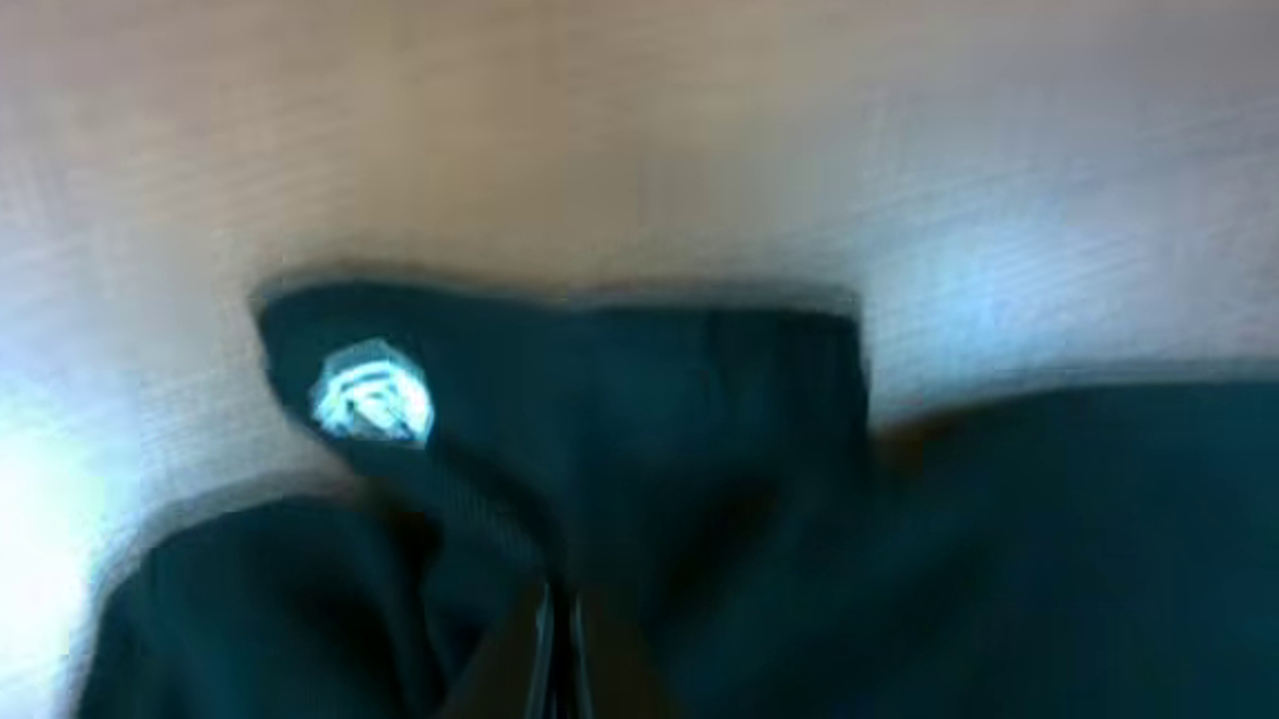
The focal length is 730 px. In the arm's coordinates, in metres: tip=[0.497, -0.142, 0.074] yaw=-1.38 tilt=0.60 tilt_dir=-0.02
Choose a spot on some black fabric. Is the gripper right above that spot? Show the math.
Black fabric: at (1015, 595)
Going straight down, the gripper lands at: (518, 533)
Gap right in the image ≈ 0.130 m
Gap up in the image ≈ -0.017 m
Image right, in the arm's axes = (cos(yaw), sin(yaw)) = (cos(-1.38), sin(-1.38)) = (0.190, -0.982)
Image up, in the arm's axes = (-sin(yaw), cos(yaw)) = (0.982, 0.190)
Move = gap right × image right + gap up × image up = 0.130 × (0.190, -0.982) + (-0.017) × (0.982, 0.190) = (0.008, -0.131) m
Goal = tip + move = (0.497, -0.142) + (0.008, -0.131) = (0.505, -0.273) m
Distance to move = √(0.008² + (-0.131)²) = 0.131 m
Lined up (within 0.02 m)? 0.131 ≥ 0.02, so no
